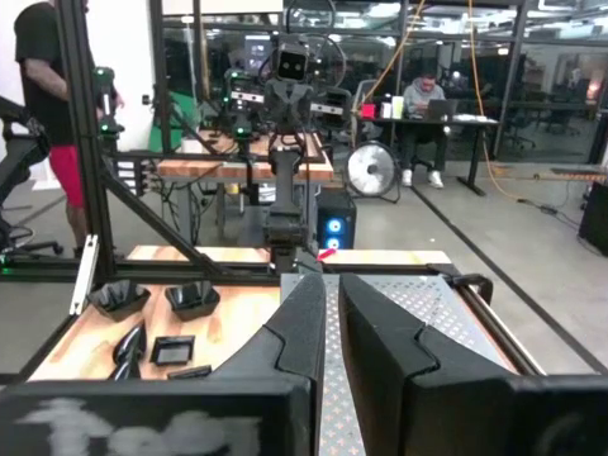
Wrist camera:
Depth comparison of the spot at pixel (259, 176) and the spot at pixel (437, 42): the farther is the spot at pixel (437, 42).
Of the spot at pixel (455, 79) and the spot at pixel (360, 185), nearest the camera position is the spot at pixel (360, 185).
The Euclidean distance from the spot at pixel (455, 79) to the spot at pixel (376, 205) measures 185 centimeters.
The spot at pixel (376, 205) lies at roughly 380 centimeters from the camera.
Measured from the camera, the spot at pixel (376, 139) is 416 centimeters away.
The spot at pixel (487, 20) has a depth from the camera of 434 centimeters.
